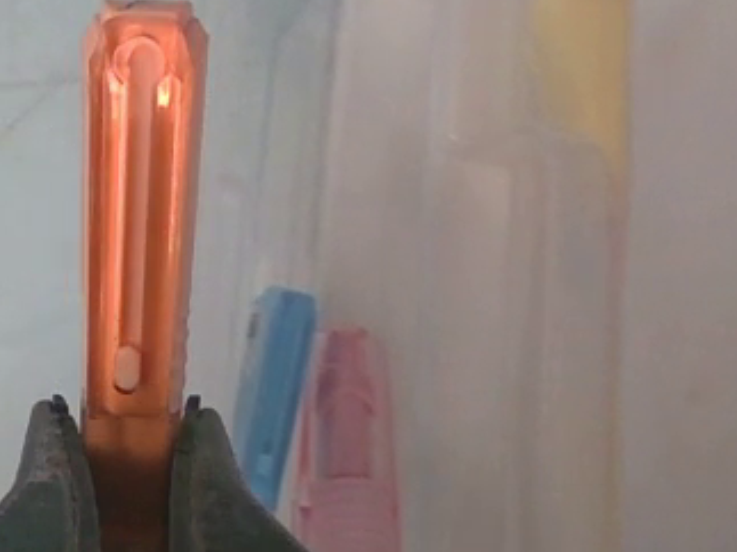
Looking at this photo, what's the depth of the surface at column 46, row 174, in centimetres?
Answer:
30.2 centimetres.
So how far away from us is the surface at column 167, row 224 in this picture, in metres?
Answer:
0.106 metres.
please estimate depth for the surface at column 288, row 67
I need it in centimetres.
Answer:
33.6 centimetres.
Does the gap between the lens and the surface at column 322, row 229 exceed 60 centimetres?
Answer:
Nope.
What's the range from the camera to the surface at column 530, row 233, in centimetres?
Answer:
18.9 centimetres.
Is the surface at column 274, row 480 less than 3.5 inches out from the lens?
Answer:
Nope.
